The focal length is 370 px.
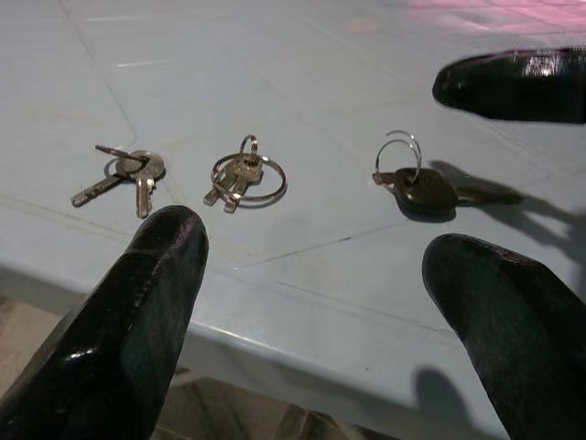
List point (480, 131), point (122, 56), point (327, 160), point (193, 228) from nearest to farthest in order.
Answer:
1. point (193, 228)
2. point (327, 160)
3. point (480, 131)
4. point (122, 56)

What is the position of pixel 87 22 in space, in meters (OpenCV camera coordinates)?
(-0.198, -0.192, 0.354)

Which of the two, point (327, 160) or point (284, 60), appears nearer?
point (327, 160)

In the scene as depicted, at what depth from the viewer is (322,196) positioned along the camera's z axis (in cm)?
20.4

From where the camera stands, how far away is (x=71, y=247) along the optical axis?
171 millimetres

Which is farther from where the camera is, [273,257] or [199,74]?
[199,74]

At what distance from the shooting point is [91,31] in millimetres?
341

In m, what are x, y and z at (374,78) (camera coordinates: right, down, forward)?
(0.070, -0.123, 0.316)

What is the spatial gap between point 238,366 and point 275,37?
0.32 metres

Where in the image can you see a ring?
(419, 158)

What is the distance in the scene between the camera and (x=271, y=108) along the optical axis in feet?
0.87

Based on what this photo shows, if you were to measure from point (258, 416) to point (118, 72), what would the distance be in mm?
744

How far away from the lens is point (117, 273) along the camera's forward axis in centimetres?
6.8

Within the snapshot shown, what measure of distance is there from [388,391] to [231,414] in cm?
76.8

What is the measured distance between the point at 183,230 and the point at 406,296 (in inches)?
4.45

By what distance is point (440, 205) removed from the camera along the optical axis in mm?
198

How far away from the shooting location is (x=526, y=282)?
0.07 meters

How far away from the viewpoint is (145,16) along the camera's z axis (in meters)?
0.38
